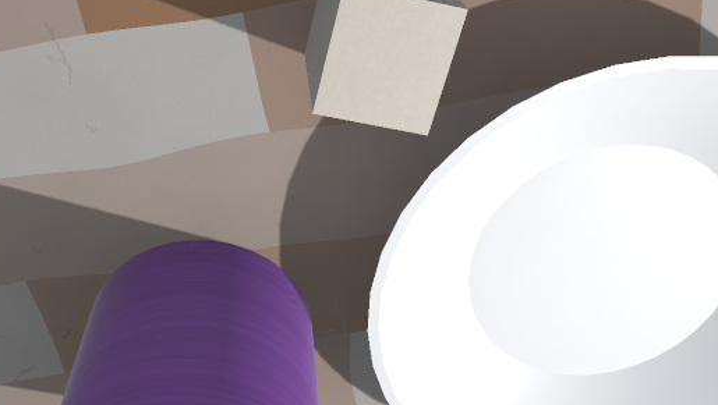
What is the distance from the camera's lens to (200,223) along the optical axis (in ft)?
0.73

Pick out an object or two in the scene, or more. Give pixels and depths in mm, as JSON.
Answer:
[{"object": "block", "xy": [381, 41], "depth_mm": 161}, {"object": "mug", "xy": [191, 384], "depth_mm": 174}, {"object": "plate", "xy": [636, 273], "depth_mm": 242}]

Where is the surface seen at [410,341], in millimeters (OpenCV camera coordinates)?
(15, 40, 230)

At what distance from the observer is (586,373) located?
10.22 inches

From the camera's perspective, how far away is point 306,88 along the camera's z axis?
0.677ft

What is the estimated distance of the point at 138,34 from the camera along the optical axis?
19.4 centimetres

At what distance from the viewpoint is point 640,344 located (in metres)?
0.26

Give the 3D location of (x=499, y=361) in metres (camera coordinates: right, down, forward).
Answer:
(0.043, 0.049, 0.252)

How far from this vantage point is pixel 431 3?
15.8 centimetres

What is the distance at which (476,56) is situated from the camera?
8.15 inches

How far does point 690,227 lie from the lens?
23.6cm

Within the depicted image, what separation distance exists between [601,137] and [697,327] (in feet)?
0.26
